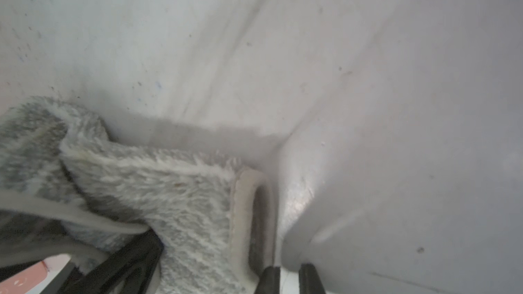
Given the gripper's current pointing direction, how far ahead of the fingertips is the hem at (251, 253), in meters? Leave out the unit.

0.006

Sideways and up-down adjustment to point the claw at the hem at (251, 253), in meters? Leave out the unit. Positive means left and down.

[+0.017, -0.006]

